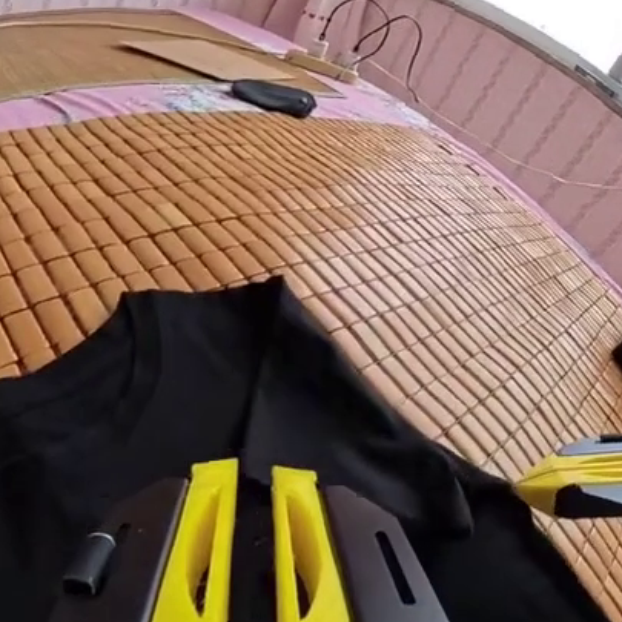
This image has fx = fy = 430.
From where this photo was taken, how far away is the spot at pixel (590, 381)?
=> 574 mm
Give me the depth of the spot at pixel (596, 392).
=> 562 mm
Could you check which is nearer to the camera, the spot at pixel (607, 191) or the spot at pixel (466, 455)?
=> The spot at pixel (466, 455)
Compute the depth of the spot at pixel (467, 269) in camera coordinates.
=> 623 mm
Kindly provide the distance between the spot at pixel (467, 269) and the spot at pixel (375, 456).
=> 403 mm
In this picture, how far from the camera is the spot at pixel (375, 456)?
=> 303 mm
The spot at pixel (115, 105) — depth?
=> 631 mm
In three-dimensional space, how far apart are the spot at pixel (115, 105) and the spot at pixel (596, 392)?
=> 831 mm
